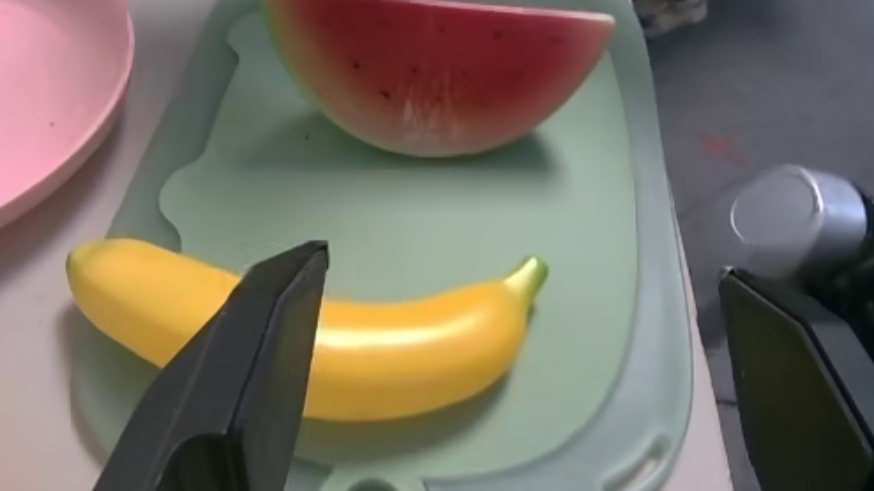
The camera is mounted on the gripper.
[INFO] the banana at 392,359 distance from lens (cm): 20.4
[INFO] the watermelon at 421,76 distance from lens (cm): 26.4
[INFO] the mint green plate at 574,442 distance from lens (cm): 23.0
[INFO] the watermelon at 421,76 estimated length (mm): 110
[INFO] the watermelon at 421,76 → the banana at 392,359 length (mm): 114
